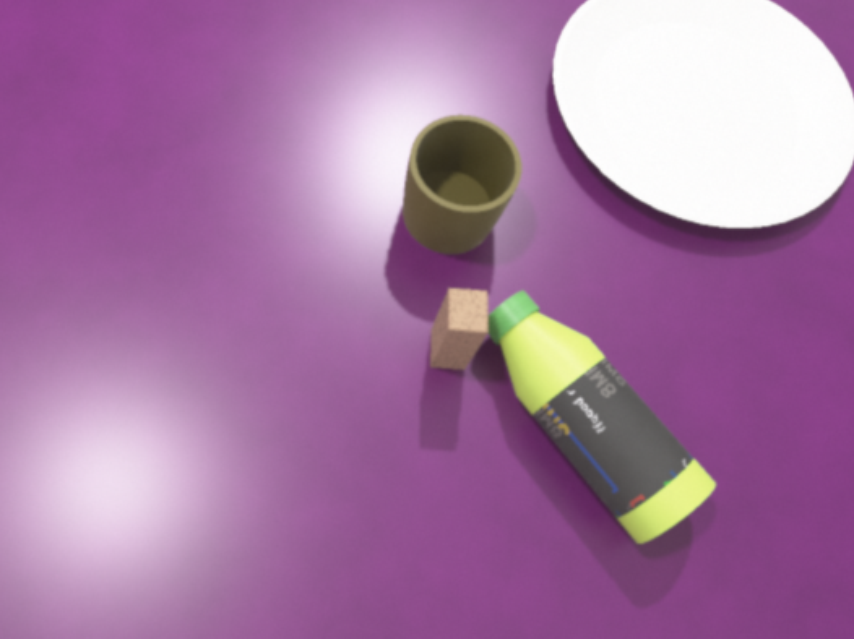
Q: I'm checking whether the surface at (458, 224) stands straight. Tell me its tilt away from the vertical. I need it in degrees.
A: Roughly 2 deg.
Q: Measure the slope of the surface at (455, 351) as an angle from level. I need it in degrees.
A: Roughly 90 deg.
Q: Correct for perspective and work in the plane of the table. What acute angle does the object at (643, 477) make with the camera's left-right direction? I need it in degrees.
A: Roughly 52 deg.
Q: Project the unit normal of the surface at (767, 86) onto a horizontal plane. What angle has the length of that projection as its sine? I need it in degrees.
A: Roughly 0 deg.
